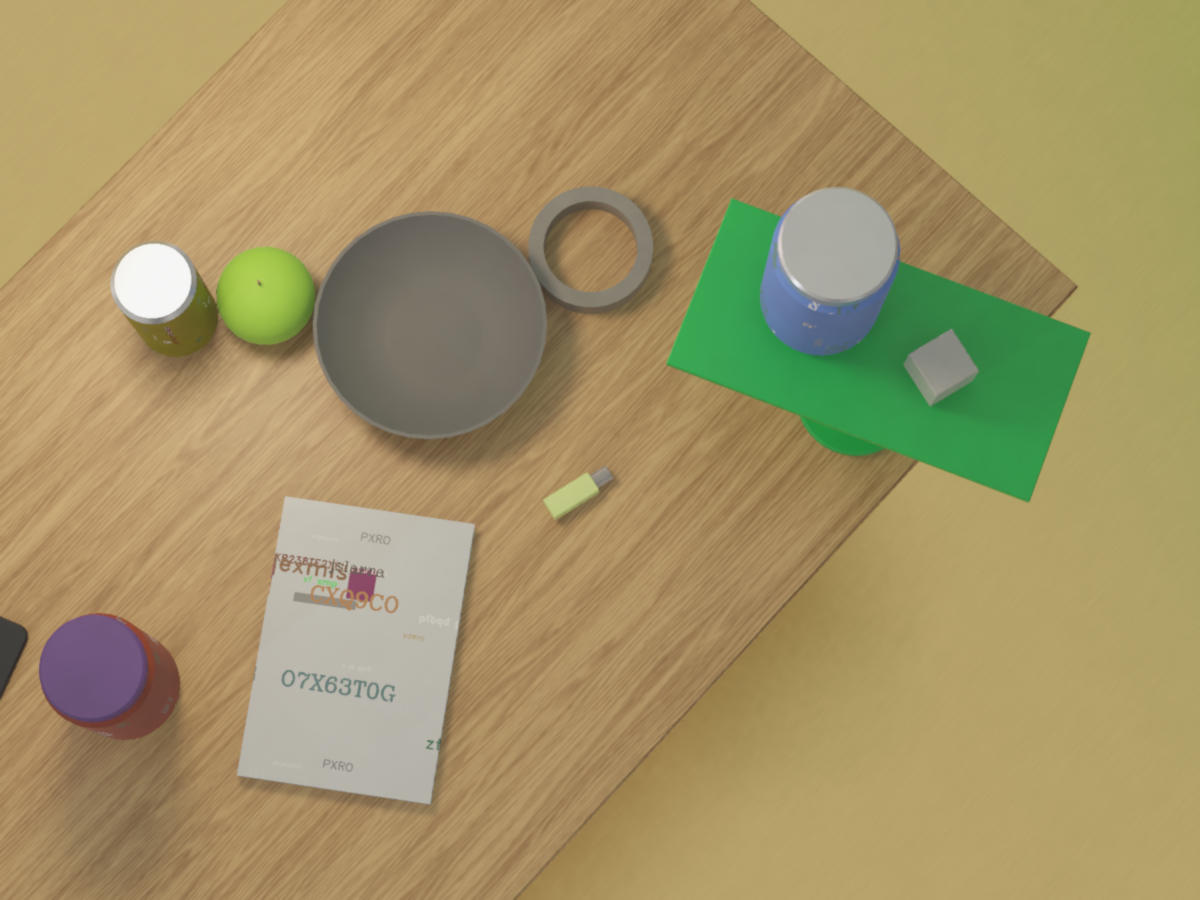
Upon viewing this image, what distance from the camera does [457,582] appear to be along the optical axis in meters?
2.034

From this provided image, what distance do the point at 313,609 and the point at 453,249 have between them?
0.311 m

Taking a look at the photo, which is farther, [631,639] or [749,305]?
[631,639]

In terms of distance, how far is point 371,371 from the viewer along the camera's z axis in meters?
2.067

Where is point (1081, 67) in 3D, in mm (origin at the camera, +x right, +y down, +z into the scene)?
(549, -436, 2929)

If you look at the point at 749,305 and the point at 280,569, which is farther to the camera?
the point at 280,569

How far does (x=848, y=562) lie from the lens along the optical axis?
2823 millimetres

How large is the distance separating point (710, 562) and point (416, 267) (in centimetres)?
33.7

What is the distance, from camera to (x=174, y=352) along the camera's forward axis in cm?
205.9

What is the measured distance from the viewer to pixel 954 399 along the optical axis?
1.886 m

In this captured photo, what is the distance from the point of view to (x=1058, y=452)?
2.846 meters

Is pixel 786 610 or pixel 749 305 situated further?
pixel 786 610

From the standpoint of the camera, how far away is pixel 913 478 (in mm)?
2841

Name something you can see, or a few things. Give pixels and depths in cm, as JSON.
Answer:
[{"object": "bowl", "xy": [429, 325], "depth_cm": 208.0}, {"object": "jar", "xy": [109, 677], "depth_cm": 188.6}]

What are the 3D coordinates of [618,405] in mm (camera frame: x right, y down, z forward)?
(15, -36, 2072)

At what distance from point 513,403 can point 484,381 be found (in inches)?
1.17

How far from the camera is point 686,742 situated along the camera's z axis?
2.787 m

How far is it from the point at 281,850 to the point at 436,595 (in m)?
0.232
